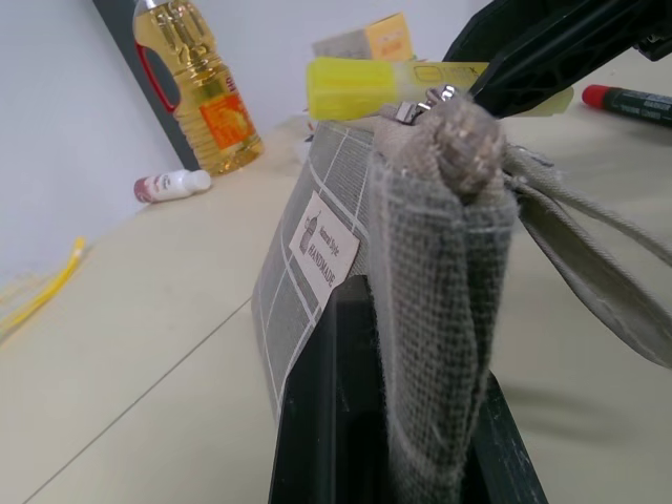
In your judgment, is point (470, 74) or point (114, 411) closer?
point (470, 74)

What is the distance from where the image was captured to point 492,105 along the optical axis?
14.9cm

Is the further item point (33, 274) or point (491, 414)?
point (33, 274)

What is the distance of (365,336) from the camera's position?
0.06m

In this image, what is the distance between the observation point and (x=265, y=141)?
684 millimetres

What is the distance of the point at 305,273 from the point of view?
0.14 m

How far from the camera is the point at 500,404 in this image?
0.208 feet

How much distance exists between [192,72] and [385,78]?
45.8cm

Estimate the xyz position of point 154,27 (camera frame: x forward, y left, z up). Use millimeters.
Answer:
(513, 224, 280)

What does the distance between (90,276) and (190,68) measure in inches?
11.38

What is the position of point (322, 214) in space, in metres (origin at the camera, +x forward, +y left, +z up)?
(0.141, 0.004, 0.013)

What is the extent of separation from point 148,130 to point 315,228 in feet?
2.14

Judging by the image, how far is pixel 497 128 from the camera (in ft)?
0.19

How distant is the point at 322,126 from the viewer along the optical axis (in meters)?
0.16

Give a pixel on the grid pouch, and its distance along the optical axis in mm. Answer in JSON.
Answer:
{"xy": [315, 237], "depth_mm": 142}

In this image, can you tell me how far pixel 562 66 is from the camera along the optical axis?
0.444 ft

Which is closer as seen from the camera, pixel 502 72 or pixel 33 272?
pixel 502 72

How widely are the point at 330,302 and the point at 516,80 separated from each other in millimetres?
114

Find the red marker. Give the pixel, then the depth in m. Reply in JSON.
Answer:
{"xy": [634, 102], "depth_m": 0.312}
